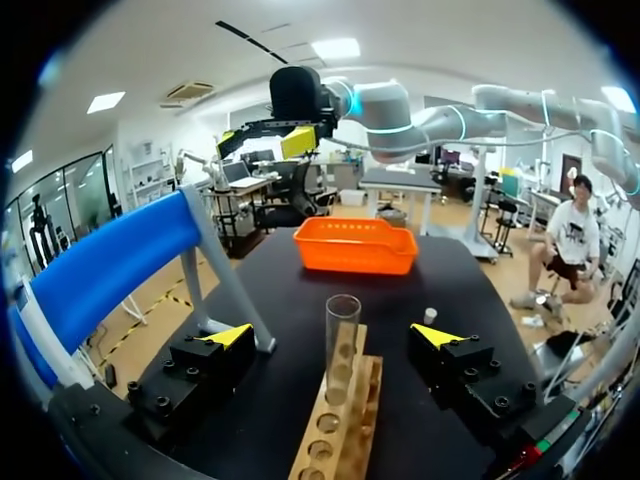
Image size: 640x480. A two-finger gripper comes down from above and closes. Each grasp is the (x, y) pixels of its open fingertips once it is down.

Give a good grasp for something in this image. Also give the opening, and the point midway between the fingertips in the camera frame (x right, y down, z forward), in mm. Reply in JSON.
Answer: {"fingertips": [[418, 316], [438, 323]], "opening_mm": 43, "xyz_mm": [184, 131, 352]}

